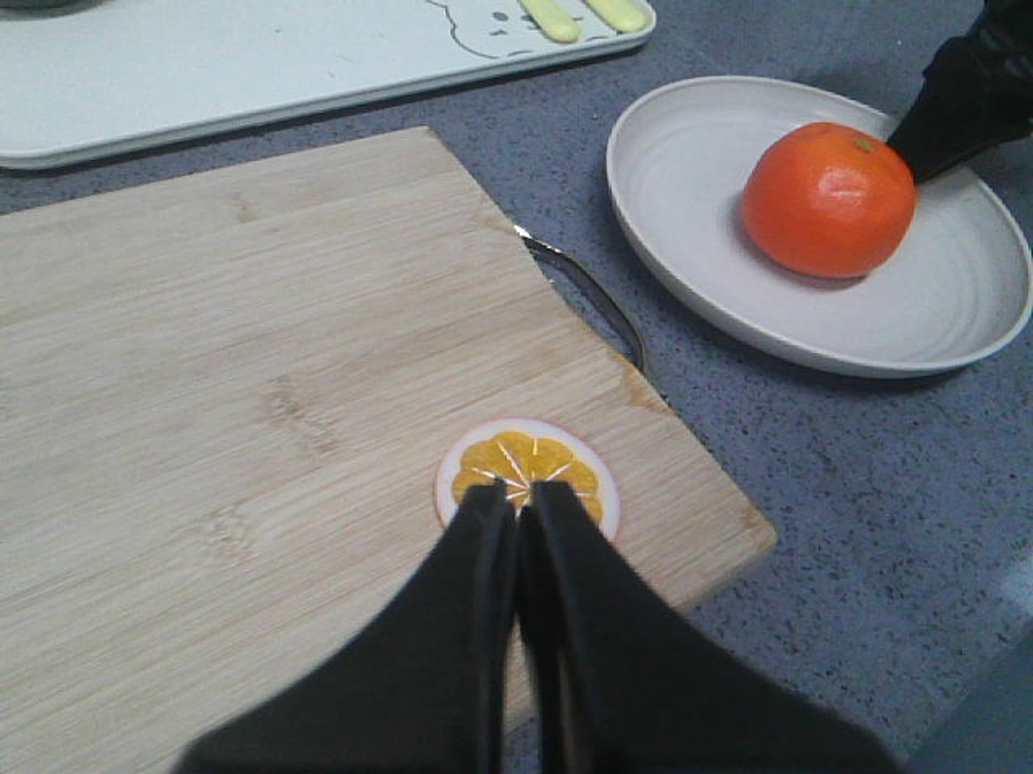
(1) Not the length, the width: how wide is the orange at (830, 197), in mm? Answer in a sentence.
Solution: It's about 70 mm across.
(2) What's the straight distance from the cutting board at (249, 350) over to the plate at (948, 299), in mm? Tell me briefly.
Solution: Estimated: 310 mm.
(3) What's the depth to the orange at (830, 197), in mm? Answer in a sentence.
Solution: It's roughly 329 mm from the lens.
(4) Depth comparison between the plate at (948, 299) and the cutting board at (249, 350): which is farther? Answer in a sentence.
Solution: That would be the plate.
